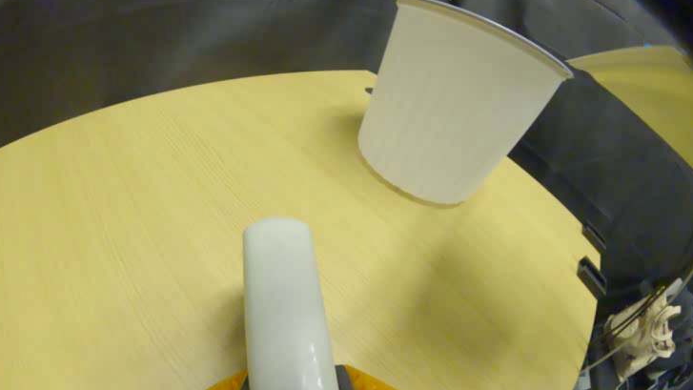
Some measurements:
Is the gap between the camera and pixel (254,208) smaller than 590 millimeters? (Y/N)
Y

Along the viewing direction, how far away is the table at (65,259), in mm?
I'd say 146 millimeters.

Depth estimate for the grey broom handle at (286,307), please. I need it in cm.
That's 11.9 centimeters.

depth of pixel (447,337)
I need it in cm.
Close to 21.1 centimeters.

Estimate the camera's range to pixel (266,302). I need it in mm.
120 millimeters, roughly.

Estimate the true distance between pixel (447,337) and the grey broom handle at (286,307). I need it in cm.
16.2 centimeters

